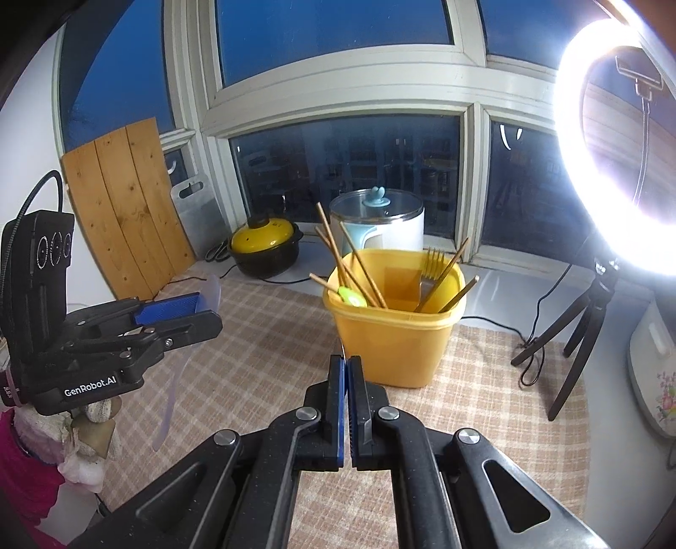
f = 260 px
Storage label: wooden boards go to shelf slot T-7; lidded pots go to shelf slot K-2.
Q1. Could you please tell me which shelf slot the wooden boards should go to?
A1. The wooden boards should go to shelf slot T-7.

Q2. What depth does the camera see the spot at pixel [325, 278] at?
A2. 53 cm or so.

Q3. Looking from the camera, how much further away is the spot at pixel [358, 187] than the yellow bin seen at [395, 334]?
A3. Around 35 cm, I think.

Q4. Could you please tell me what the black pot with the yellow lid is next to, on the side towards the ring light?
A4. The white electric pot with a glass lid

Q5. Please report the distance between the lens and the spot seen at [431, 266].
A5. Approximately 30 cm.

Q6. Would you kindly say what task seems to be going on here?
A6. Handling kitchen items with hand-held grippers

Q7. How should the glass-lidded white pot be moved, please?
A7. Keep it upright and hold it steadily so the lid doesn't slide off.

